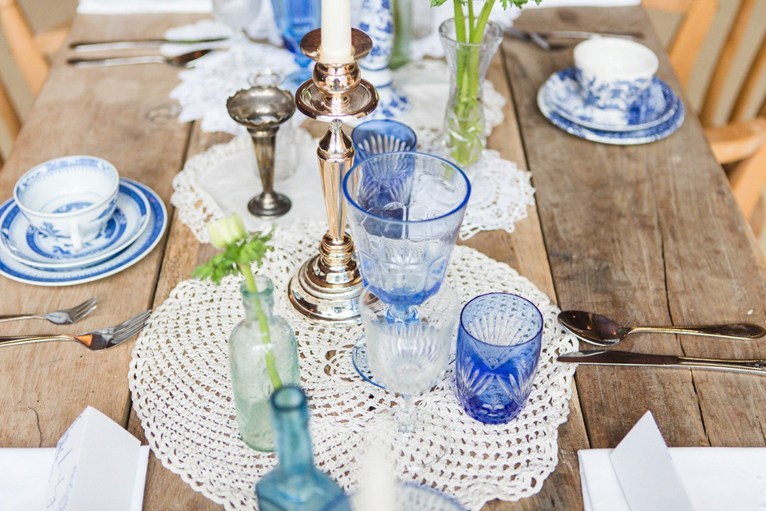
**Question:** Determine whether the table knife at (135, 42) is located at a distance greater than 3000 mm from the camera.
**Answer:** No.

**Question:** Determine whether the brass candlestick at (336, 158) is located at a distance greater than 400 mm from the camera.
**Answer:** Yes.

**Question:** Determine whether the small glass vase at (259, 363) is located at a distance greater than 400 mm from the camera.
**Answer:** Yes.

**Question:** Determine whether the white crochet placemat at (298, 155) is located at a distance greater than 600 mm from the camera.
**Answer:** Yes.

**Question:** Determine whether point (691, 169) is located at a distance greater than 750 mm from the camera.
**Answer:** Yes.

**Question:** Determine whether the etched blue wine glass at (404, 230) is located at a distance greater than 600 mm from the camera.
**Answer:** Yes.

